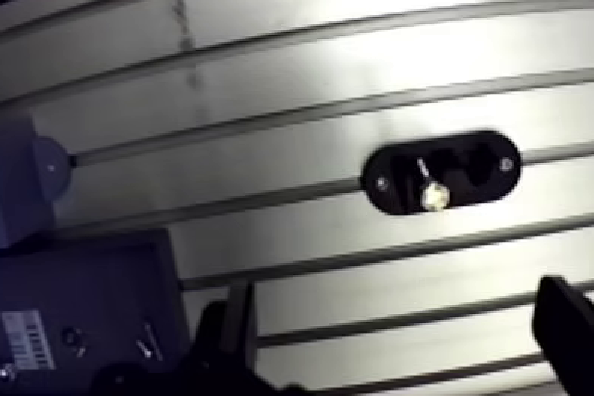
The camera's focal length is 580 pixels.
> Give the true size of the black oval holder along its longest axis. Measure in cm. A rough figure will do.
11cm
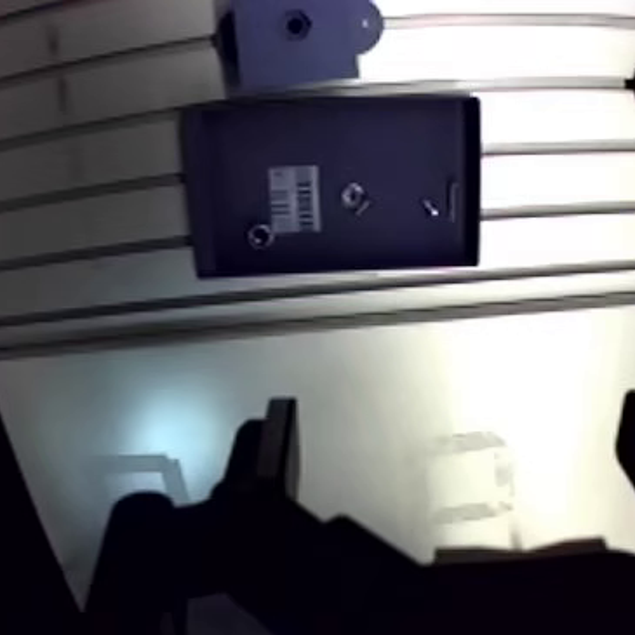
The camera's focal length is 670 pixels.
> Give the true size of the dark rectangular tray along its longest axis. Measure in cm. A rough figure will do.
21cm
